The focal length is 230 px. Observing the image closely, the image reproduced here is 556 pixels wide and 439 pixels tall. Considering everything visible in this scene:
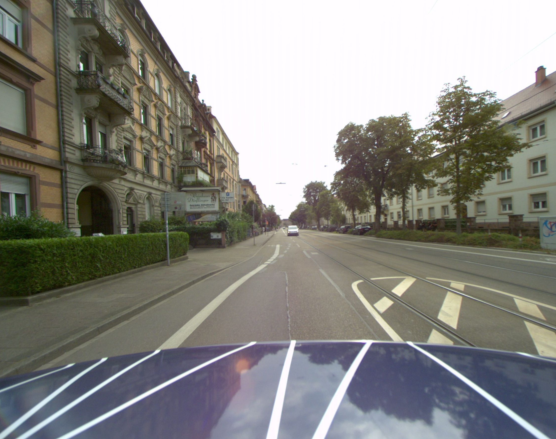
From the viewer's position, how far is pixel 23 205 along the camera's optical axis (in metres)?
10.2

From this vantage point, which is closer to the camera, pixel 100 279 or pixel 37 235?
pixel 100 279

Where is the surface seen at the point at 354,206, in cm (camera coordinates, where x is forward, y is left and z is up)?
(3790, -1326, 216)

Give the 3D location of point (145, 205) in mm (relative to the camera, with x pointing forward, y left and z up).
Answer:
(18225, 10051, 1035)

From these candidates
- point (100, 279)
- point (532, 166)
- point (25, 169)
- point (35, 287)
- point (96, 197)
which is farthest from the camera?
point (532, 166)

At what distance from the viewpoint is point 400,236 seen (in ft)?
65.7

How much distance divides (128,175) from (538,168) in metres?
32.4

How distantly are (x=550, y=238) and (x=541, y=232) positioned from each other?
422 millimetres

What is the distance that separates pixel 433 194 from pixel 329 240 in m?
19.3

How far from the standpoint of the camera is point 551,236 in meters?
9.04

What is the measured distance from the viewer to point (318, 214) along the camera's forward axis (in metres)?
67.5

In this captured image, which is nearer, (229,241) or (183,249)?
(183,249)

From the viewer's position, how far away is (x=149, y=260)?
853cm

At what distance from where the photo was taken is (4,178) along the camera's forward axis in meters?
9.66

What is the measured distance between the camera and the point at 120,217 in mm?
15268

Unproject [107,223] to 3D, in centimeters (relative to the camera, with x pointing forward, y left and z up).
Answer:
(1518, 1071, -29)

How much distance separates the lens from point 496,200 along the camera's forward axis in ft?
69.6

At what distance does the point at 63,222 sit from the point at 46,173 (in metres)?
2.25

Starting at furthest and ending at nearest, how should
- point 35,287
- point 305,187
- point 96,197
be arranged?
point 305,187
point 96,197
point 35,287

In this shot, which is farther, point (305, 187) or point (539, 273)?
point (305, 187)

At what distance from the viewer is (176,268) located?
969cm

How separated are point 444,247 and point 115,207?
20.4 m

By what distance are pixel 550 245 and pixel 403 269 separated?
7.79 metres
